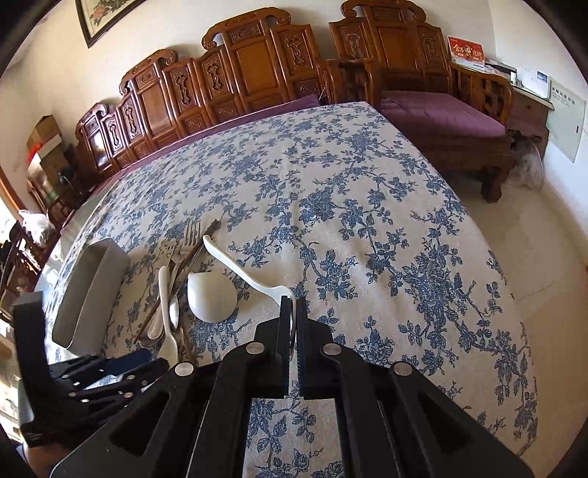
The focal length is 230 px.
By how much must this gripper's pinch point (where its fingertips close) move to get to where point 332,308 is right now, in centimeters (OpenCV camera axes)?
(3.5, 1.8, 7.0)

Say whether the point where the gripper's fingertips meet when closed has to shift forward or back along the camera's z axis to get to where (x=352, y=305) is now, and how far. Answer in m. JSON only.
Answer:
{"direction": "forward", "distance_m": 0.067}

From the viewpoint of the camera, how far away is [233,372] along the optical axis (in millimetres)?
65

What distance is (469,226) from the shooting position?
0.211 metres

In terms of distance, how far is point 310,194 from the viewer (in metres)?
0.311

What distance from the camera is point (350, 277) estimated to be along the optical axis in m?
0.215

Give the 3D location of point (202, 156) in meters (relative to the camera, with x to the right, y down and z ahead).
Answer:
(-0.236, -0.242, 0.527)

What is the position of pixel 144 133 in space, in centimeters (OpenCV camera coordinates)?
(-101.9, -79.3, 116.8)

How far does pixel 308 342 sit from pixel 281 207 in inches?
9.56

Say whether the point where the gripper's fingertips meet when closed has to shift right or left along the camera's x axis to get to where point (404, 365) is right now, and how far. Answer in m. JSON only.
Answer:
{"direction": "right", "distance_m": 0.039}

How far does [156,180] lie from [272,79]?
35.93 inches

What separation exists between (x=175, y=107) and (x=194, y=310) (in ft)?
4.679

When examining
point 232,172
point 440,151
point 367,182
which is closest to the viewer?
point 367,182

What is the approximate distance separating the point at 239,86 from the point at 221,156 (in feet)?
2.905

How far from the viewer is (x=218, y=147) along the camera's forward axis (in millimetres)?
534

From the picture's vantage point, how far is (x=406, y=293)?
0.189 metres

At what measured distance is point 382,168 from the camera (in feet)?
1.031

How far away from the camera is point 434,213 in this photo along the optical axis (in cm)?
23.7

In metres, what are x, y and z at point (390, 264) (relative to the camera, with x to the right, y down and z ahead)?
(0.098, 0.016, 0.213)

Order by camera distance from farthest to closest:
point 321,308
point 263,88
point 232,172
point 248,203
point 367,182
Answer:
1. point 263,88
2. point 232,172
3. point 248,203
4. point 367,182
5. point 321,308

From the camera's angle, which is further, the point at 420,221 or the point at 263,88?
the point at 263,88

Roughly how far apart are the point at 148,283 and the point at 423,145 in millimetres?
877

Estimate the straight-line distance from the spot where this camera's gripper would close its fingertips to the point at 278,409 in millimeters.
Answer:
98

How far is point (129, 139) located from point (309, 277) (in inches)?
68.41

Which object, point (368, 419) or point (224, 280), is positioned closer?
point (368, 419)

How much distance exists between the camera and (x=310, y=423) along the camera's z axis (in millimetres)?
138

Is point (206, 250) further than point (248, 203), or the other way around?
point (248, 203)
